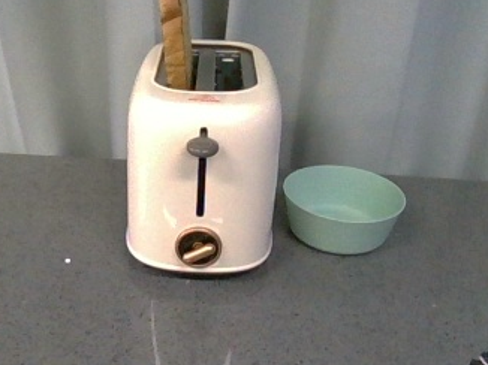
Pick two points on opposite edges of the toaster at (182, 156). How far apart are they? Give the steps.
Actual size ~ 12.3 cm
Edge pixels: (127, 156), (277, 158)
Size in the image = sqrt((277 - 127)**2 + (158 - 156)**2) = 150 px
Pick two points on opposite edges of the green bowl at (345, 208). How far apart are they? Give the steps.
Actual size ~ 11.5 cm
Edge pixels: (288, 210), (401, 210)
Size in the image = 401 - 288 = 113 px
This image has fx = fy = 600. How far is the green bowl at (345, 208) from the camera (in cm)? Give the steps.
Distance from the camera = focal length * actual size / size in the image = 600 * 11.5 / 113 = 61.1 cm
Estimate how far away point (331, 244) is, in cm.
57.5
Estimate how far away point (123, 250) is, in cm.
58.8
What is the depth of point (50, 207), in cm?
66.6
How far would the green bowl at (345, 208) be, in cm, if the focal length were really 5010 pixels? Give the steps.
Distance from the camera = focal length * actual size / size in the image = 5010 * 11.5 / 113 = 509.9 cm
